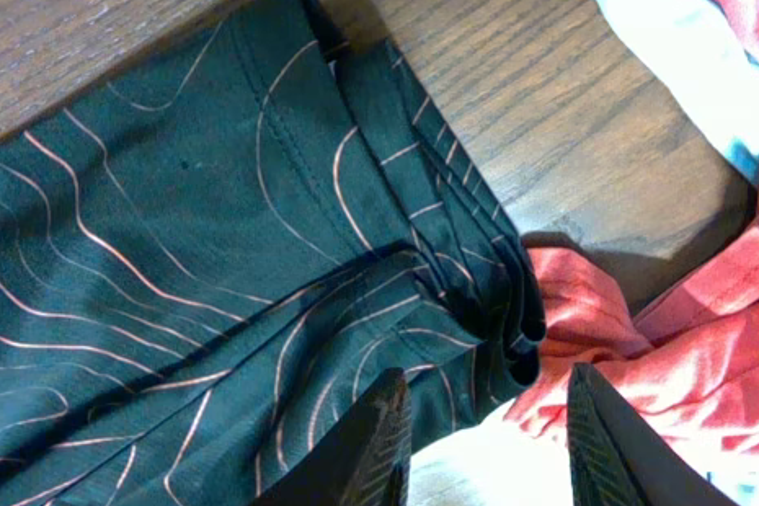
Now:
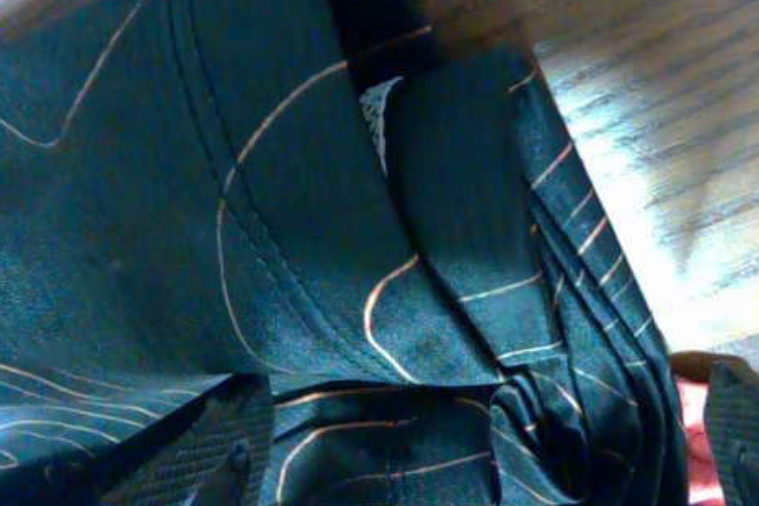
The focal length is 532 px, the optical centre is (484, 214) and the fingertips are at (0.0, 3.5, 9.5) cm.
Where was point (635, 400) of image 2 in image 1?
[503, 263]
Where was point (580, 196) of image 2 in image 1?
[439, 127]
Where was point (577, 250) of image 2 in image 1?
[444, 161]
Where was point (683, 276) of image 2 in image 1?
[510, 176]
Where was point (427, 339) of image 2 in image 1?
[368, 194]
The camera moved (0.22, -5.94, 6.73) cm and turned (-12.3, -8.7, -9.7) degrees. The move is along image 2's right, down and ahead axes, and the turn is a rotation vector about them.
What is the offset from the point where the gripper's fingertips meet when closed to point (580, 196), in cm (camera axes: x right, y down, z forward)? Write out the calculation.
In image 1: (439, 127)
Lens distortion: small
Corrected for the turn = (439, 127) rotated by (12.3, 8.7, 9.7) degrees = (546, 4)
Disparity in y = 4 - 196 = -192 px
Pixels from centre = 4 - 214 = -210 px
Depth = (focal length × move down - pixels from centre × move ahead) / disparity = (532 × (-5.94) - (-210) × 6.73) / (-192) = (-3160.08 - (-1413.3)) / (-192) = -1746.78 / (-192) = 9.1 cm
Right of the camera = (x - centre x) × depth / focal length = (580 - 484) × 9.1 / 532 = 1.6 cm
Down from the camera = (y - centre y) × depth / focal length = (196 - 214) × 9.1 / 532 = -0.3 cm
Offset = (right, down, depth) - fingertips = (1.6, -0.3, 9.1) - (0.0, 3.5, 9.5) = (1.6, -3.8, -0.4) cm
Between the fingers? no
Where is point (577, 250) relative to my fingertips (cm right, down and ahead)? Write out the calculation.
In image 1: (444, 161)
Lens distortion: small
Corrected for the turn = (444, 161) rotated by (12.3, 8.7, 9.7) degrees = (545, 42)
Disparity in y = 42 - 250 = -208 px
Pixels from centre = 42 - 214 = -172 px
Depth = (focal length × move down - pixels from centre × move ahead) / disparity = (532 × (-5.94) - (-172) × 6.73) / (-208) = (-3160.08 - (-1157.56)) / (-208) = -2002.52 / (-208) = 9.6 cm
Right of the camera = (x - centre x) × depth / focal length = (577 - 484) × 9.6 / 532 = 1.7 cm
Down from the camera = (y - centre y) × depth / focal length = (250 - 214) × 9.6 / 532 = 0.6 cm
Offset = (right, down, depth) - fingertips = (1.7, 0.6, 9.6) - (0.0, 3.5, 9.5) = (1.7, -2.9, 0.1) cm
Between the fingers? no
